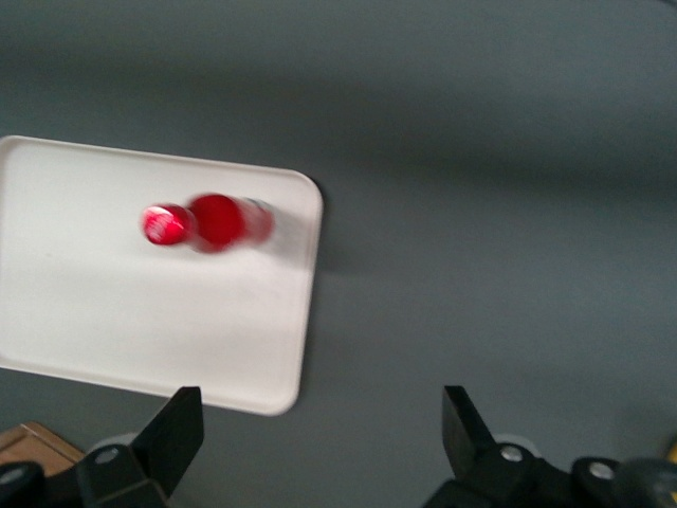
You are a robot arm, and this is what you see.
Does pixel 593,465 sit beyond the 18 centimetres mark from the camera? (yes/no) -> no
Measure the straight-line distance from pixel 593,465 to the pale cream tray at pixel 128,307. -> 48 centimetres
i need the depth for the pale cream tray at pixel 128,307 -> 46 centimetres
